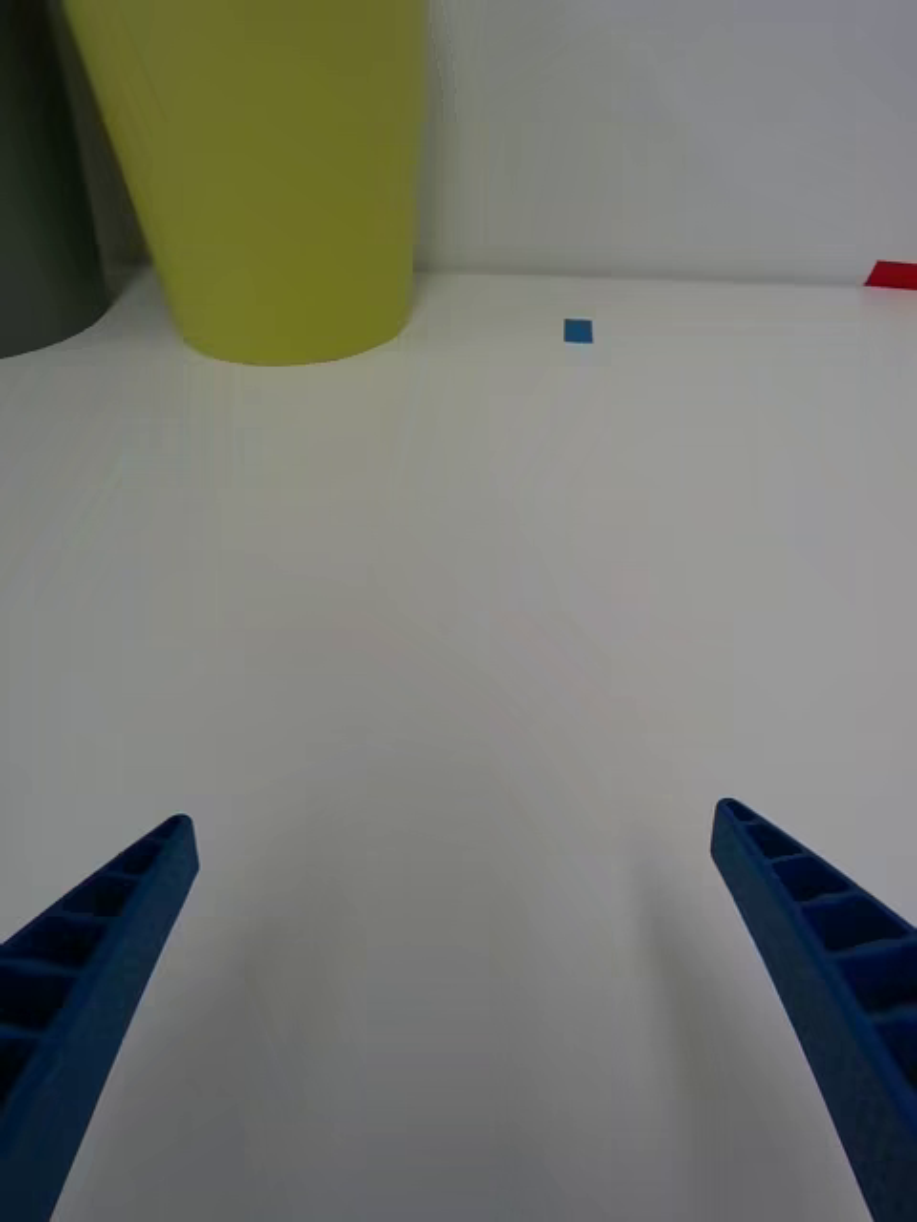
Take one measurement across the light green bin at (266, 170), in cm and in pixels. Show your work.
True size ≈ 16.1 cm
Edge pixels: (127, 183), (417, 183)
Size in pixels = 417 − 127 = 290 px
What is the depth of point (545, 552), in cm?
32.2
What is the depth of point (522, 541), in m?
0.327
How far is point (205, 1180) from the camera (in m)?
0.160
